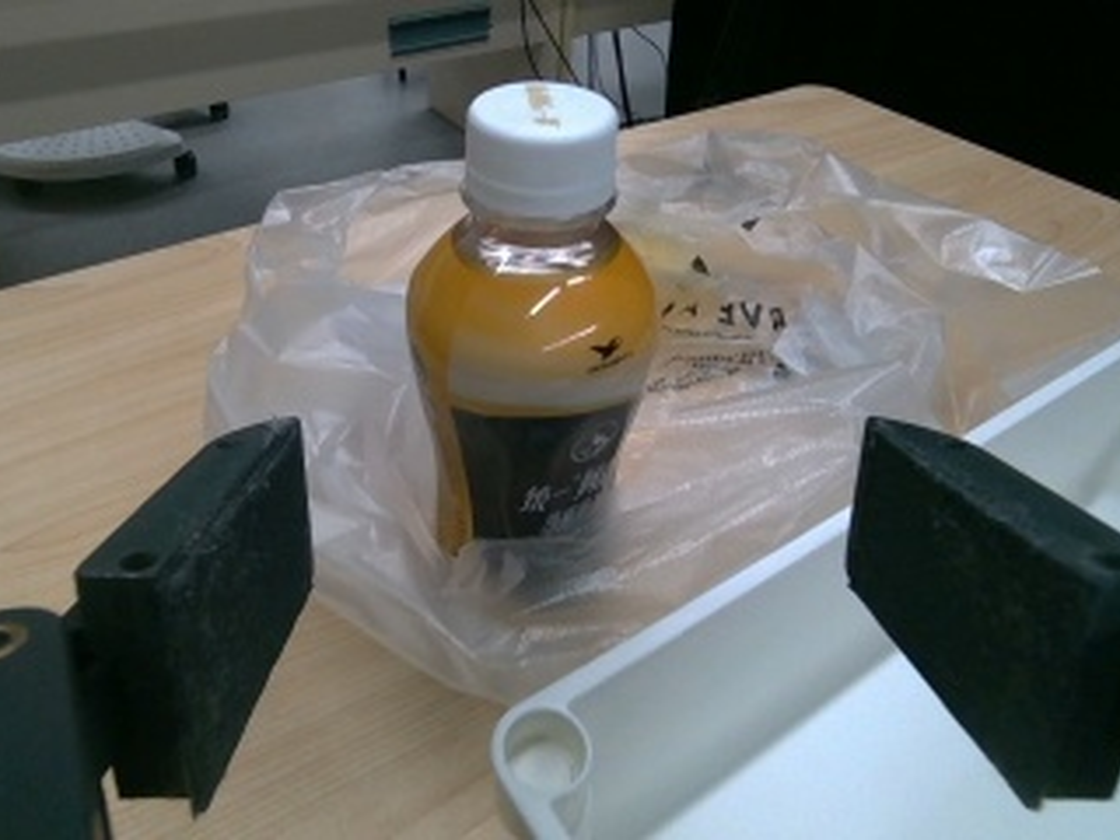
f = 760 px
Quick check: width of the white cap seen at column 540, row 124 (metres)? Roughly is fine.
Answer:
Maybe 0.03 metres.
